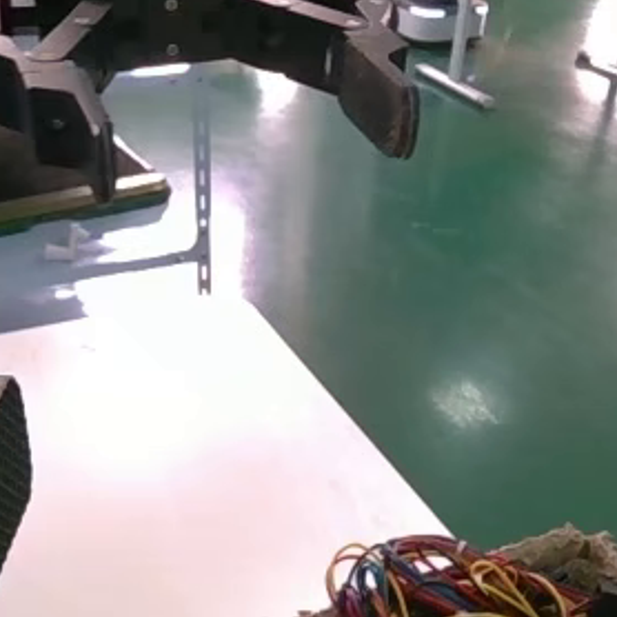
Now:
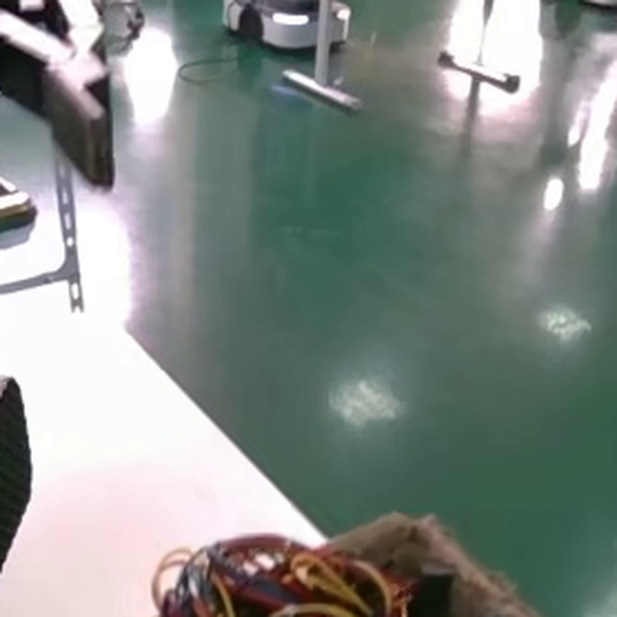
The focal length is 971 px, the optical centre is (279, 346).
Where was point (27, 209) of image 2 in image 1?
[162, 189]
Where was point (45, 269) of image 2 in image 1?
[176, 249]
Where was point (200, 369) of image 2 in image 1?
[321, 360]
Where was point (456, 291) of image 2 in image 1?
[581, 299]
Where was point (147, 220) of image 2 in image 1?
[272, 207]
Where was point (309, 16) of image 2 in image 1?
[447, 10]
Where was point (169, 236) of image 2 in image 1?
[293, 223]
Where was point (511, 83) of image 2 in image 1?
out of view
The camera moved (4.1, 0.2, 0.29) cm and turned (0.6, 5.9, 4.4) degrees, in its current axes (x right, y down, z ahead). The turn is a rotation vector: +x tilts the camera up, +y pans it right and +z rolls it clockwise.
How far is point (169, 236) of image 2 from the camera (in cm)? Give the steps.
Match in image 1: (293, 223)
Lens distortion: small
Without the rotation = (293, 223) rotated by (-0.6, -5.9, -4.4) degrees = (184, 236)
Parallax in x = 184 - 169 = 15 px
Pixels from centre = 184 - 279 = -95 px
Depth = (focal length * move right - pixels from centre * move ahead) / parallax = (971 * 4.1 - (-95) * 0.29) / 15 = (3981.1 - (-27.55)) / 15 = 4008.65 / 15 = 267.2 cm
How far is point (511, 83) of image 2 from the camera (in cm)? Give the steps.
Match in image 1: out of view, so can't triangulate
Depth by eye ~ 388.5 cm
